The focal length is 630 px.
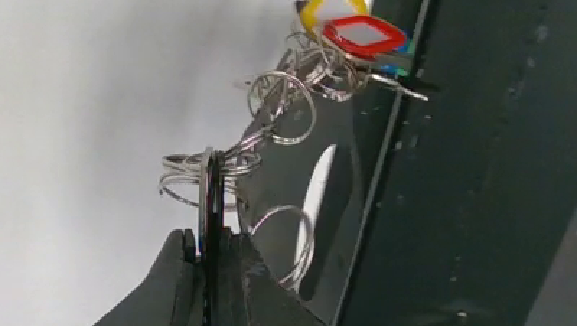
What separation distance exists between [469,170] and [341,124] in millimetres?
87

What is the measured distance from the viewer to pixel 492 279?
425 mm

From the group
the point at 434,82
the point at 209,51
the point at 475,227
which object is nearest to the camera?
the point at 209,51

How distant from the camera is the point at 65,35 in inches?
12.83

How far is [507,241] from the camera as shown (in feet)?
1.366

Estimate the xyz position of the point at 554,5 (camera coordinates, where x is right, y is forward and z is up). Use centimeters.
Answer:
(14.7, 36.3, 8.8)

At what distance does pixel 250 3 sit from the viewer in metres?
0.336

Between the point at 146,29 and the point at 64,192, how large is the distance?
0.108 m

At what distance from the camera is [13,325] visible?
387 mm

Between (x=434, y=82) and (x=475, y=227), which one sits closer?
(x=434, y=82)

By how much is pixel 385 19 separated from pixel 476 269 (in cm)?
17.7

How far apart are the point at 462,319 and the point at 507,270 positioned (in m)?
0.045

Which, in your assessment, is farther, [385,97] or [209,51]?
[385,97]

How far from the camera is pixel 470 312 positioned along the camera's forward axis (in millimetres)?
433

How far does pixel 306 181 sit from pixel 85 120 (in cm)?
13.4

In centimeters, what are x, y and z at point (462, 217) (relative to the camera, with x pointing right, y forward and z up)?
(10.8, 40.5, -3.4)

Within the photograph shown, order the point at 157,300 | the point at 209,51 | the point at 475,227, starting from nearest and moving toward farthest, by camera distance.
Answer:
1. the point at 157,300
2. the point at 209,51
3. the point at 475,227

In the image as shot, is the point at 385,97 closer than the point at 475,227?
Yes

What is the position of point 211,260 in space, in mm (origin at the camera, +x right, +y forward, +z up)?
(-15, 118, -18)

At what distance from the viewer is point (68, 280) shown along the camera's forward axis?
38.1 centimetres

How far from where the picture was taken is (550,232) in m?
0.420

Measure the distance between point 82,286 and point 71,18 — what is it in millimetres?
167

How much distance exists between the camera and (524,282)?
0.430 m
